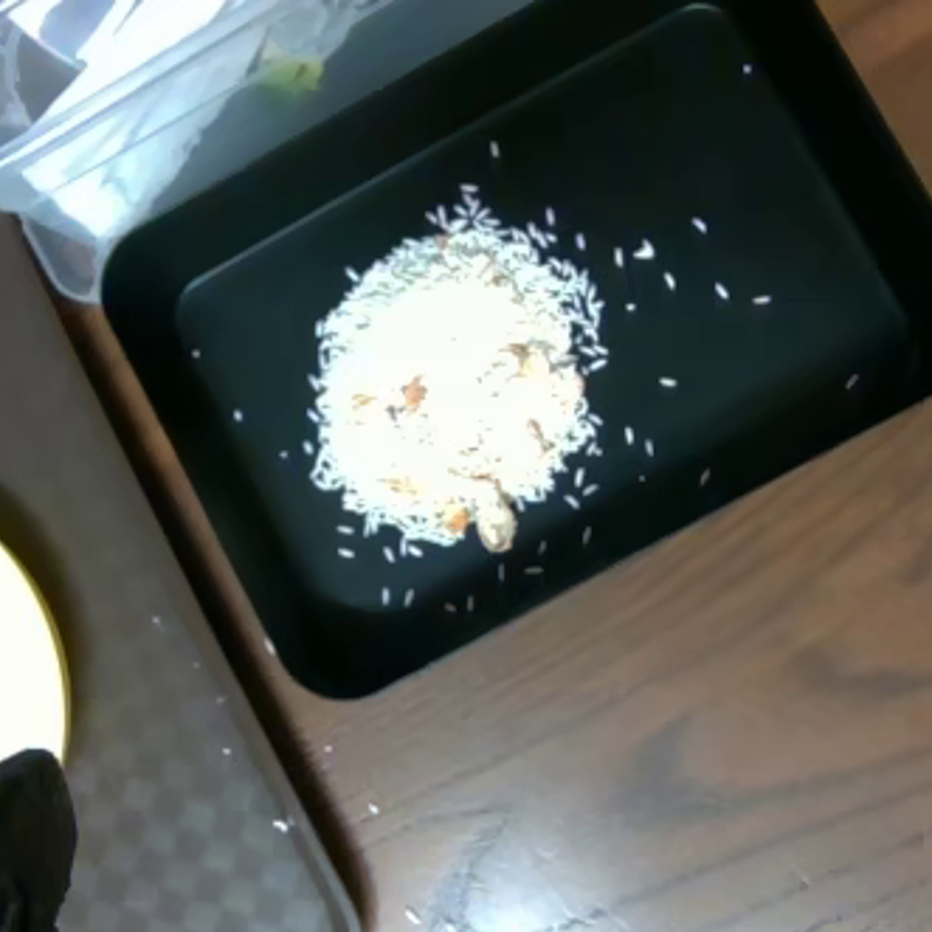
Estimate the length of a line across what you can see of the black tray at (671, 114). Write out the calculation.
Actual span ≈ 27.8 cm
Edge pixels: (196, 486), (878, 121)
Span in the image = √((878 − 196)² + (486 − 121)²) = 774 px
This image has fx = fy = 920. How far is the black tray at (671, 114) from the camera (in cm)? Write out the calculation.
Depth = focal length × actual span ÷ span in the image = 920 × 27.8 ÷ 774 = 33.0 cm
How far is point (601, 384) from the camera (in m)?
0.347
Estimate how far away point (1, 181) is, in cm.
28.2
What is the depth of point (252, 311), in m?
0.359
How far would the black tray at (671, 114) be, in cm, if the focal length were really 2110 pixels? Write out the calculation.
Depth = focal length × actual span ÷ span in the image = 2110 × 27.8 ÷ 774 = 75.8 cm
